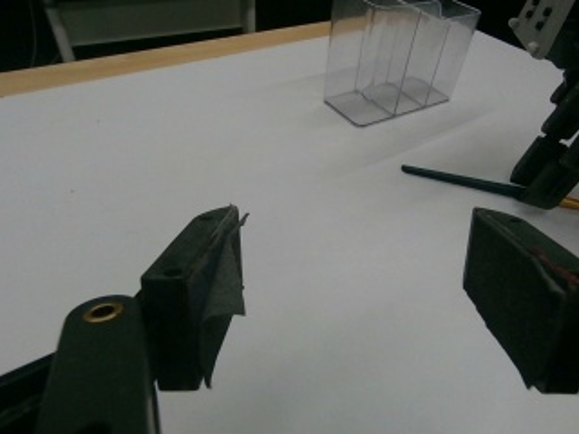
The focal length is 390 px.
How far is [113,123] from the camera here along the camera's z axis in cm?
38.9

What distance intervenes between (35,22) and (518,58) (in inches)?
62.43

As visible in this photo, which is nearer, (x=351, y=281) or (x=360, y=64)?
(x=351, y=281)

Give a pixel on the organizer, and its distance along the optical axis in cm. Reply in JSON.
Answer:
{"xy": [398, 60], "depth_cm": 36.3}

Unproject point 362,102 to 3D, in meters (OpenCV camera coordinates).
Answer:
(0.075, -0.117, 0.396)

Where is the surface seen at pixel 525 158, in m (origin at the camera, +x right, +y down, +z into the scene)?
(0.202, -0.050, 0.322)

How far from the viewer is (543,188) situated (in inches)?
11.88

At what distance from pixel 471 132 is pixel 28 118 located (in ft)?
1.406

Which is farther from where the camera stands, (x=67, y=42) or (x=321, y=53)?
(x=67, y=42)

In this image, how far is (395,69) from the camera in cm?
37.1

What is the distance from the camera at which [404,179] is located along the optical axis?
13.09 inches

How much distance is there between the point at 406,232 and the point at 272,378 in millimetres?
145

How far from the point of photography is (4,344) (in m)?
0.206

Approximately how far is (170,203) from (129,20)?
131.3 centimetres

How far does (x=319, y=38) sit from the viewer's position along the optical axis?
545mm

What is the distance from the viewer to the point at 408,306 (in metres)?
0.243

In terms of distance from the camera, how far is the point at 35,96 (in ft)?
1.346

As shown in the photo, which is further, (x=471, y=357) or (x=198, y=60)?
(x=198, y=60)
